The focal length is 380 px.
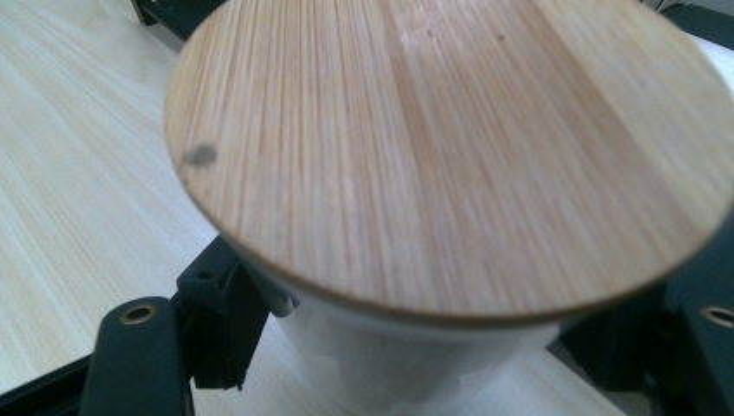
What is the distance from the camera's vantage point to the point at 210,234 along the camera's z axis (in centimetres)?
17.1

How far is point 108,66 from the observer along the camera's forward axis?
0.777 feet

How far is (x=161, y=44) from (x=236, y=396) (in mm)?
235

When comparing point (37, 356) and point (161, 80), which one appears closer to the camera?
point (37, 356)

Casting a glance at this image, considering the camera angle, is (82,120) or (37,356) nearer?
(37,356)

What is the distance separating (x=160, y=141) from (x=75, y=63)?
0.098 metres

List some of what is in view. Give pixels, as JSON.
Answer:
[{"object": "lid", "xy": [450, 148]}]

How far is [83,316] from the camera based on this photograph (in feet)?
0.478

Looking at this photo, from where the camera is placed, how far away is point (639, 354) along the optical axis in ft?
0.213

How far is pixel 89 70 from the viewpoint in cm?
23.4

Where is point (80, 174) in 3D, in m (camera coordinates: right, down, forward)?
(-0.142, -0.017, 0.186)

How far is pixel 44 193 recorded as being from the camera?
17.7 cm

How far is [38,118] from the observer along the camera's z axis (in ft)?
0.675

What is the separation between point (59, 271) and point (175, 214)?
0.162 feet

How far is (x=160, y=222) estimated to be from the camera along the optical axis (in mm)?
173

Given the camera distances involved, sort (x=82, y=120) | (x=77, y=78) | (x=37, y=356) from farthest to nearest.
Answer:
(x=77, y=78) > (x=82, y=120) > (x=37, y=356)

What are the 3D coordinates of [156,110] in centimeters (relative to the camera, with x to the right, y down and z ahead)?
(-12.2, -5.6, 21.7)

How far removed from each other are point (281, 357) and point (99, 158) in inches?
5.62
